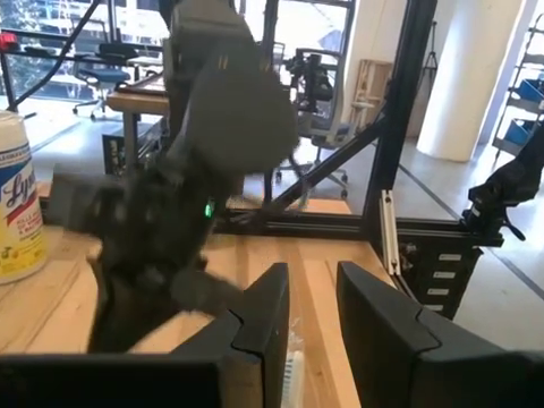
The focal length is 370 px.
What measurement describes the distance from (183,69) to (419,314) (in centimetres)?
23.3

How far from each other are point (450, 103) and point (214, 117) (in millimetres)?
4590

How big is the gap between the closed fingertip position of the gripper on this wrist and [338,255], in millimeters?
550

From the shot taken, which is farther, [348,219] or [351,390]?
[348,219]

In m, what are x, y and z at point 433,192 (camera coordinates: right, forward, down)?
(1.534, 3.434, -0.113)

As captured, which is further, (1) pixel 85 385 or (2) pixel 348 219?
(2) pixel 348 219

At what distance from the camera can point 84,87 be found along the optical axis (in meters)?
4.371

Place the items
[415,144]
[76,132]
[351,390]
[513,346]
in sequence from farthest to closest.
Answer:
[415,144] > [76,132] > [513,346] > [351,390]

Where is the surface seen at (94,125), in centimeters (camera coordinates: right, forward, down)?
(-200.5, 419.8, -89.1)

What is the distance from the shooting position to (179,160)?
9.38 inches

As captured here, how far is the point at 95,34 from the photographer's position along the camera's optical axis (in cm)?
402.4

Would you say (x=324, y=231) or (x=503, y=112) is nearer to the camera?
(x=324, y=231)

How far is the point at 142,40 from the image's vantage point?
13.329 ft

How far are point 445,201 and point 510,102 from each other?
2.134 meters

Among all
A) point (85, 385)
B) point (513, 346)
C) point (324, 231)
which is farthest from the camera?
point (513, 346)

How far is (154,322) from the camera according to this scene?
0.258 metres

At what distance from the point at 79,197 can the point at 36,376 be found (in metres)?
0.194

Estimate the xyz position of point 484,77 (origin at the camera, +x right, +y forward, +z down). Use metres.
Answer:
(2.330, 3.938, -1.385)

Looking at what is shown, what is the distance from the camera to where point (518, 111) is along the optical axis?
4467mm

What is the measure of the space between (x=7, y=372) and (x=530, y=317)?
8.028ft

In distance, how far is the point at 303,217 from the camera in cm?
72.7

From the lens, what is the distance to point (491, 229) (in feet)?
2.352

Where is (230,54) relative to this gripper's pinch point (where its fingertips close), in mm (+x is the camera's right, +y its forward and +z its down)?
(-36, 94, -102)

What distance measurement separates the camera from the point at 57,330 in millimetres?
429

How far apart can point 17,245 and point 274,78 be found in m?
0.454

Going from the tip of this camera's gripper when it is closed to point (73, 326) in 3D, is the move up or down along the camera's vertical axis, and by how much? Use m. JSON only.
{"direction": "down", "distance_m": 0.126}

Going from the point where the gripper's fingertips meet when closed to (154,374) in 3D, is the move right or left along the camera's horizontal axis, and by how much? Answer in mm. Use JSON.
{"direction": "left", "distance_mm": 24}
